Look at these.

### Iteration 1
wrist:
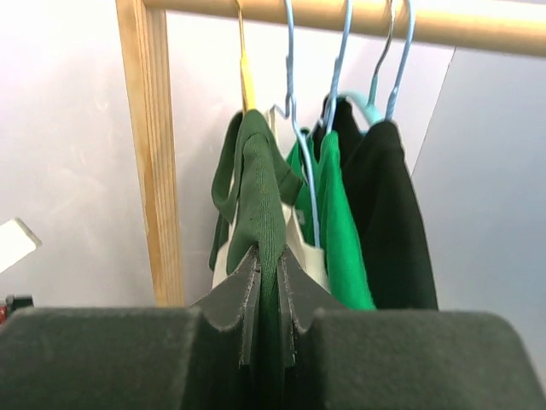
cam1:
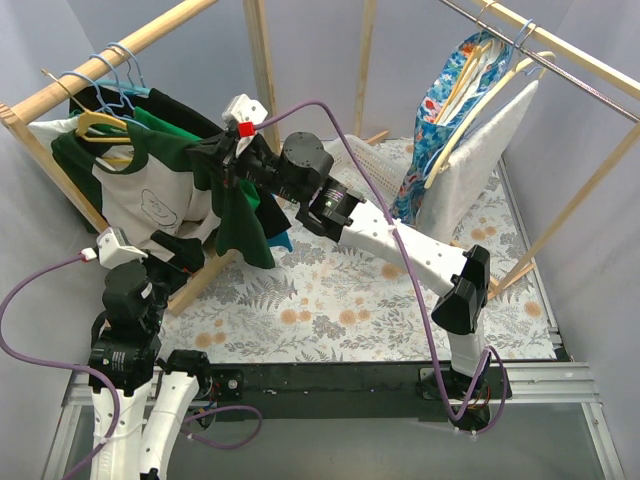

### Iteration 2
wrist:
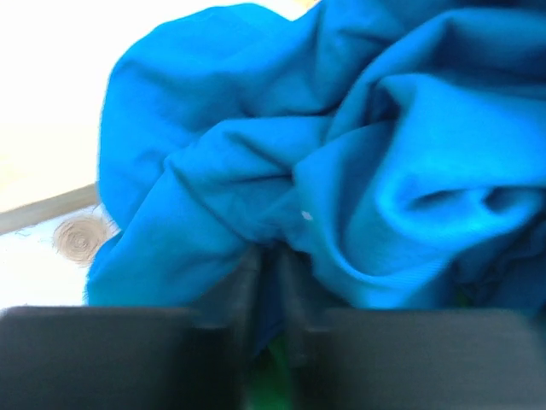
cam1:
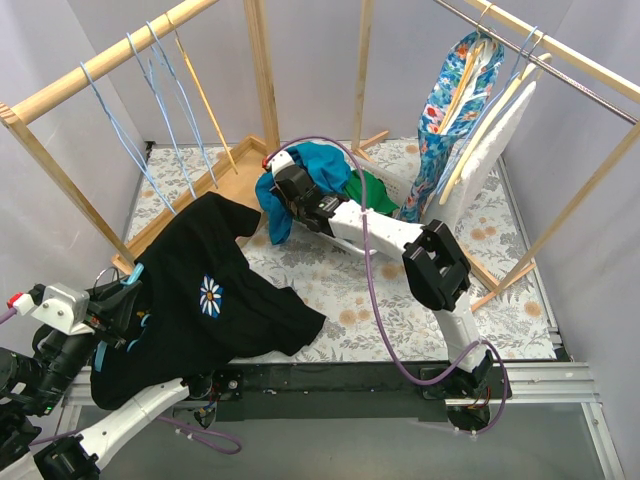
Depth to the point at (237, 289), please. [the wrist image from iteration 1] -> roughly 0.092 m
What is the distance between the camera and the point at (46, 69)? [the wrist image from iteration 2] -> roughly 0.248 m
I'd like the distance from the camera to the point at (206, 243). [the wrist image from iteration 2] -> roughly 0.130 m
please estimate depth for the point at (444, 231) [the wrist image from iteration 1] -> roughly 0.671 m
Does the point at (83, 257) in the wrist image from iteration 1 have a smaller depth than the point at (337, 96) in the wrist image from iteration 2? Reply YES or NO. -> NO
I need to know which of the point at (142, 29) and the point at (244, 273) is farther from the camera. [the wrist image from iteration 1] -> the point at (142, 29)
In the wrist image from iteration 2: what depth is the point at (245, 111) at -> roughly 0.145 m
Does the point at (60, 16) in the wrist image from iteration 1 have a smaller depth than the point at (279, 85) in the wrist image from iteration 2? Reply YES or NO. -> NO
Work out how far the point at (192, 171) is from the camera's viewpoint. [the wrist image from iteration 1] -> roughly 0.532 m
